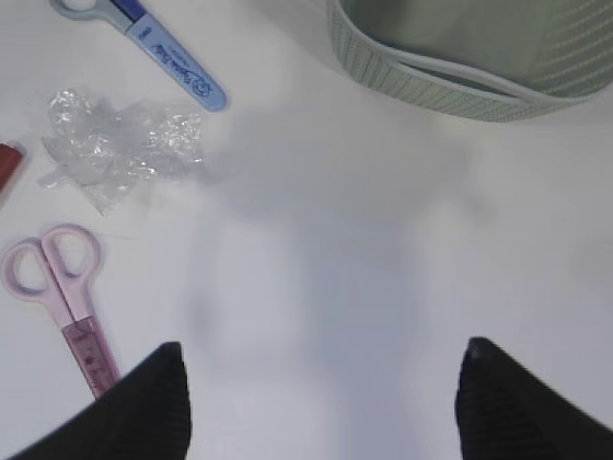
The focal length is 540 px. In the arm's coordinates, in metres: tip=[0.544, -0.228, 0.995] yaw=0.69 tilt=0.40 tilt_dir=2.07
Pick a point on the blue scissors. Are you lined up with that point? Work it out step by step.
Blue scissors: pixel (204, 90)
Spot straight below the gripper: (288, 272)
Gap right in the image ≈ -0.049 m
Gap up in the image ≈ 0.108 m
Image right, in the arm's axes = (cos(yaw), sin(yaw)) = (cos(0.69), sin(0.69)) = (0.771, 0.637)
Image up, in the arm's axes = (-sin(yaw), cos(yaw)) = (-0.637, 0.771)
Move = gap right × image right + gap up × image up = -0.049 × (0.771, 0.637) + 0.108 × (-0.637, 0.771) = (-0.107, 0.052) m
Goal = tip + move = (0.544, -0.228) + (-0.107, 0.052) = (0.437, -0.176) m
Length of the move = √((-0.107)² + 0.052²) = 0.119 m
Lined up (within 0.02 m)? 0.119 ≥ 0.02, so no
